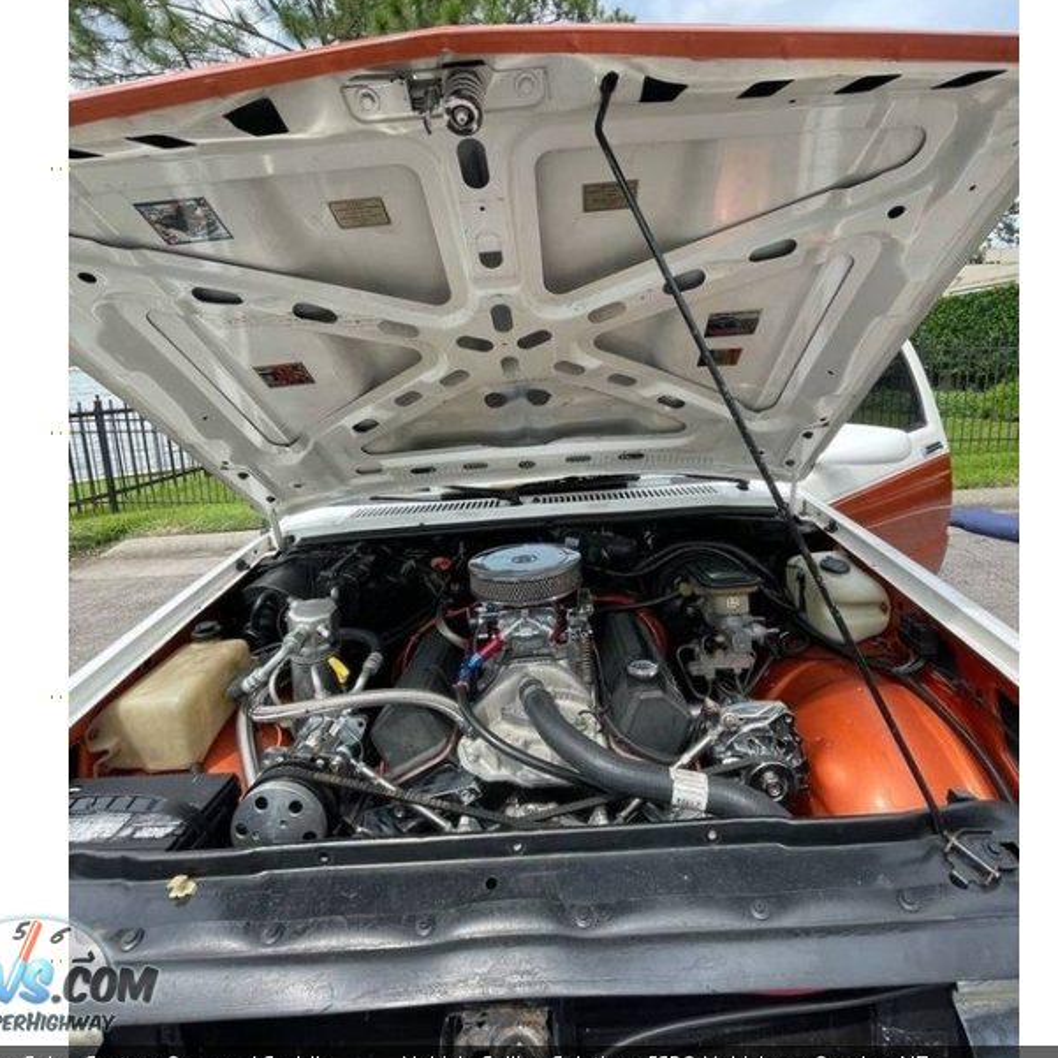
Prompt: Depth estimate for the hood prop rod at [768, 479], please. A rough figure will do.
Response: 81 centimeters

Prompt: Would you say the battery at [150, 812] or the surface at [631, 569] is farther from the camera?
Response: the surface at [631, 569]

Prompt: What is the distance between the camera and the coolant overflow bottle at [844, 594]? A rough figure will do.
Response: 119 centimeters

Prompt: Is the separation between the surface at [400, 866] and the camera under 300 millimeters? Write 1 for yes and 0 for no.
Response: 0

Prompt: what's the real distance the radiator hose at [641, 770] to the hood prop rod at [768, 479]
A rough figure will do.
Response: 36 centimeters

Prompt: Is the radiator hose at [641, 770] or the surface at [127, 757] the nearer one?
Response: the radiator hose at [641, 770]

